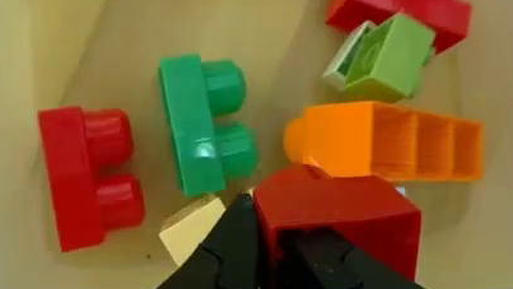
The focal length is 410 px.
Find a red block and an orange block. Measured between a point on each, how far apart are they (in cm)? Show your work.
Red block: at (87, 139), depth ≈ 19.1 cm
Orange block: at (358, 139), depth ≈ 17.3 cm
Offset across the image ≈ 12.0 cm
Depth offset = 19.1 - 17.3 = 1.8 cm
Total distance = √(offset across the image² + depth offset²) = √(12.0² + 1.8²) = 12.1 cm
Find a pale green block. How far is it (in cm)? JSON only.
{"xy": [392, 55], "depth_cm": 17.9}
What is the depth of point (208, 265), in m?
0.067
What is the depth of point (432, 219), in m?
0.236
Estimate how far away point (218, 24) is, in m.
0.229
